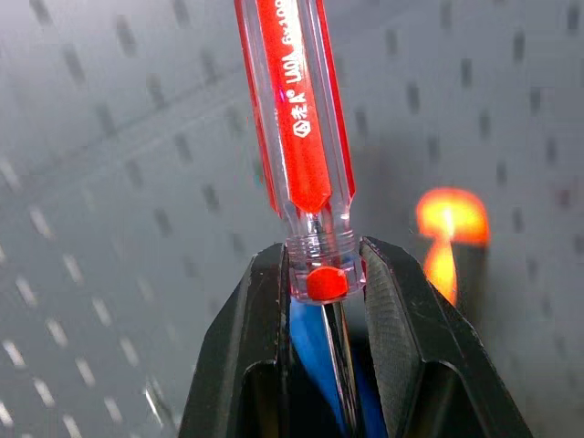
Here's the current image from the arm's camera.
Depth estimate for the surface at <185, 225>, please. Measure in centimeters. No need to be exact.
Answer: about 19 cm
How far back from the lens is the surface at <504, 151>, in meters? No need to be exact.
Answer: about 0.19 m
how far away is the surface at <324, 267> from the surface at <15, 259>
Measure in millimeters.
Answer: about 182 mm
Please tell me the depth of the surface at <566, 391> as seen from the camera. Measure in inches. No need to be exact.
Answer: about 9 in
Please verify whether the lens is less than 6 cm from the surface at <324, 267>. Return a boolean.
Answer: false
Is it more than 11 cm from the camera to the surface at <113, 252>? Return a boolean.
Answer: true
